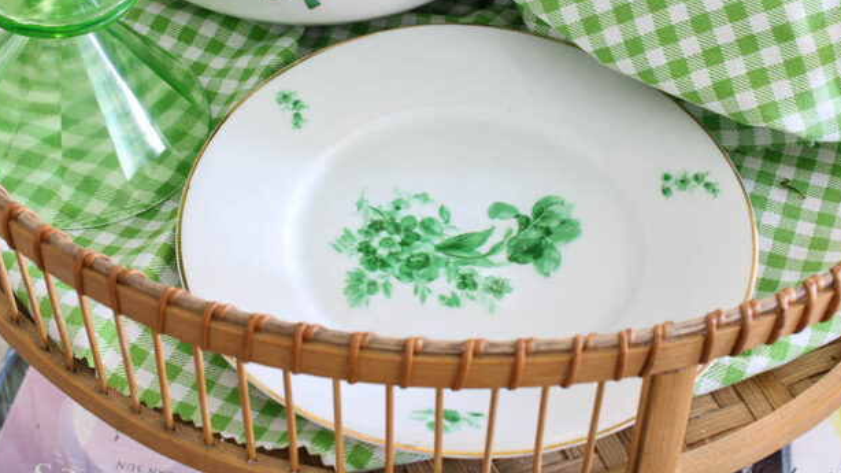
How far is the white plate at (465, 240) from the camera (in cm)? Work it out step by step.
Opposite edges: (175, 244), (756, 240)
True size ≈ 24.7 cm
Size in pixels = √((756 − 175)² + (244 − 240)²) = 581 px
Focal length ≈ 1150 px
Depth = focal length × true size ÷ size in pixels = 1150 × 24.7 ÷ 581 = 48.9 cm
